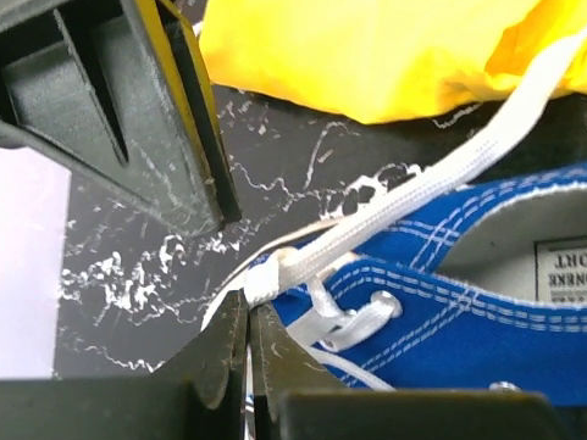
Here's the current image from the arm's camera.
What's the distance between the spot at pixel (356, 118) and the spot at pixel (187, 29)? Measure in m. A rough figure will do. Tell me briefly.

0.08m or so.

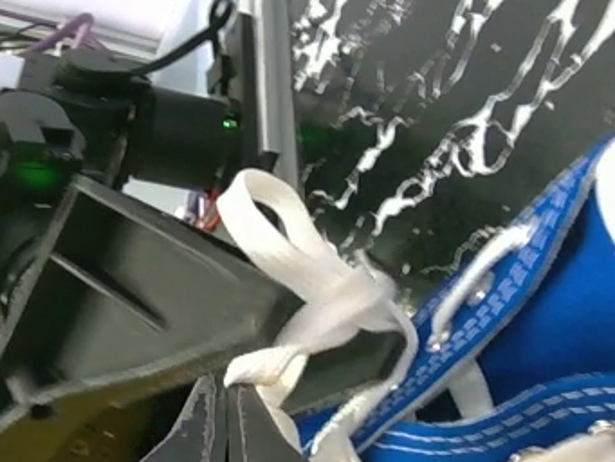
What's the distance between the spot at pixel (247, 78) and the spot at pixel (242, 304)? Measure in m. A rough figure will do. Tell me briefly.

0.34m or so.

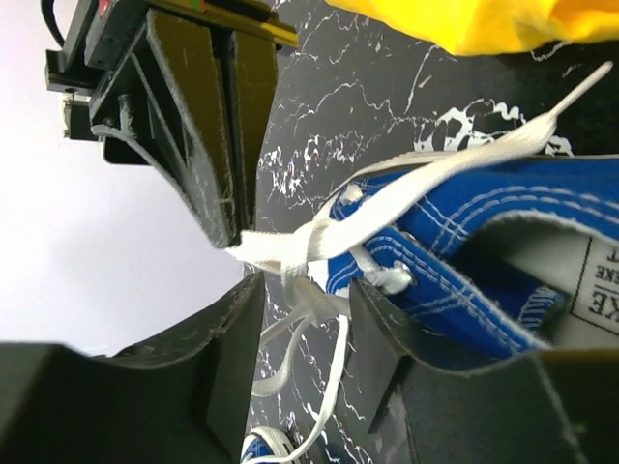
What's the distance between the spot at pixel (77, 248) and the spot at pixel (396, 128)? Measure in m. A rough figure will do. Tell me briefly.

0.59m or so.

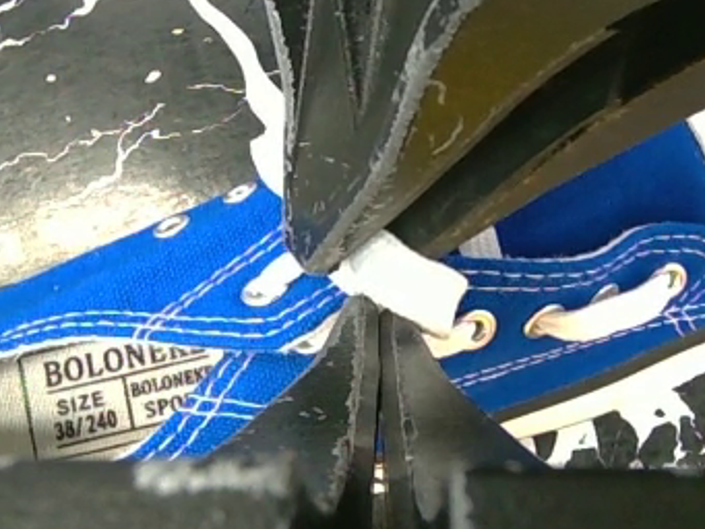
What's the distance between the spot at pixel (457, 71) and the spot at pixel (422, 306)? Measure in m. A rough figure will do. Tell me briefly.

0.06m or so.

